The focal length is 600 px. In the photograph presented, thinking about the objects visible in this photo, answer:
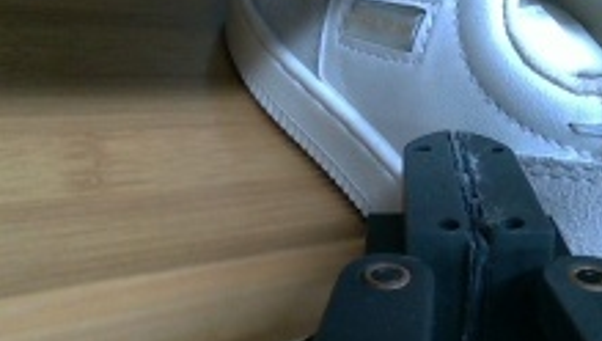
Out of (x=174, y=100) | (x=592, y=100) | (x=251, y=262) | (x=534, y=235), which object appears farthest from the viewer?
(x=174, y=100)

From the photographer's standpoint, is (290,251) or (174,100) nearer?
(290,251)

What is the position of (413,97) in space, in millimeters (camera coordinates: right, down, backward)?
(25, -16, -128)

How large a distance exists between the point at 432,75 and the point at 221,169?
5.4cm

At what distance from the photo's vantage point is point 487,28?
0.385 feet

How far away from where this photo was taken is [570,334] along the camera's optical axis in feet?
0.196

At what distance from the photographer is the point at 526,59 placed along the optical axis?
0.366ft

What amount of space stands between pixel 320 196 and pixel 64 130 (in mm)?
58

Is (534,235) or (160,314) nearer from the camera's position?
(534,235)

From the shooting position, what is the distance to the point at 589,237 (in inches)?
4.51

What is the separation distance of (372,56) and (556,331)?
0.084 metres

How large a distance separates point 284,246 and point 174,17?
0.086 meters

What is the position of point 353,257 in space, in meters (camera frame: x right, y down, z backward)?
(0.012, 0.019, -0.131)

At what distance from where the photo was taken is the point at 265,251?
0.426 feet

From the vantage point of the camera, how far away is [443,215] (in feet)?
0.258

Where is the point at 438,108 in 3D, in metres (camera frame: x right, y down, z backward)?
(0.029, -0.013, -0.124)

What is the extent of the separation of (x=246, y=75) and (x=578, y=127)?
0.300 ft

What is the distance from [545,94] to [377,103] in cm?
3.8

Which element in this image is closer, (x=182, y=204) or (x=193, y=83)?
(x=182, y=204)

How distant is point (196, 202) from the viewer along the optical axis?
0.136 m

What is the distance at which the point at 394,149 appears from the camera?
13.0 centimetres

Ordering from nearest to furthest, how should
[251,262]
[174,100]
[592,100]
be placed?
[592,100]
[251,262]
[174,100]

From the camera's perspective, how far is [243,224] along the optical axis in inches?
5.26
